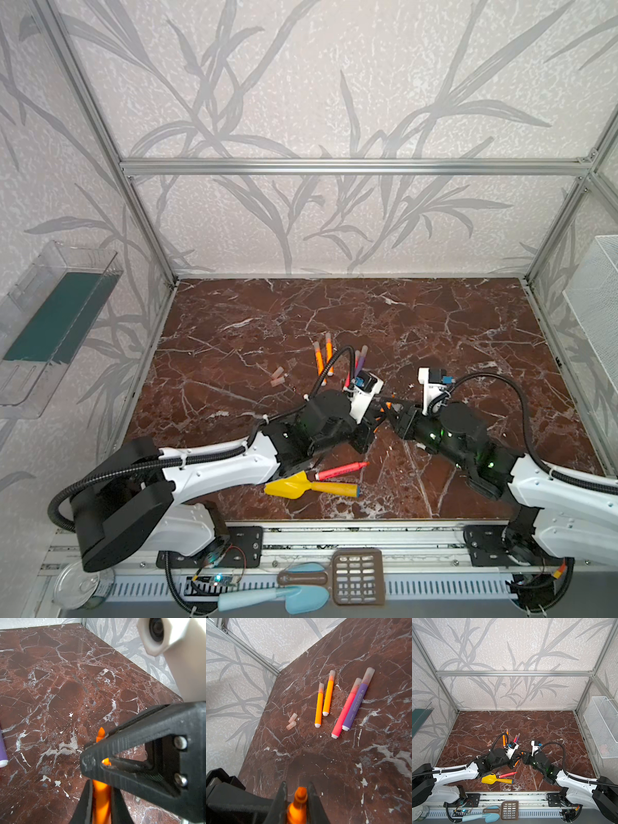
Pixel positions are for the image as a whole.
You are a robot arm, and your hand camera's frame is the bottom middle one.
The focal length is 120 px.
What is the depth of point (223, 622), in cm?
62.2
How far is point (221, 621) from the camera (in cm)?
60.7
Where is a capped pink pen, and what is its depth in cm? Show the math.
Position in the image: (344, 714)
Endpoints: (333, 738), (360, 678)
Apparent span = √((360 - 333)² + (738 - 678)²) = 66 px
Physical span ≈ 13.4 cm
Distance from the camera = focal length · physical span / apparent span = 120 · 13.4 / 66 = 24.4 cm
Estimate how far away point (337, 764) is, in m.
0.234
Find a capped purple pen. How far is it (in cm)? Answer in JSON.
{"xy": [356, 704], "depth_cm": 24.2}
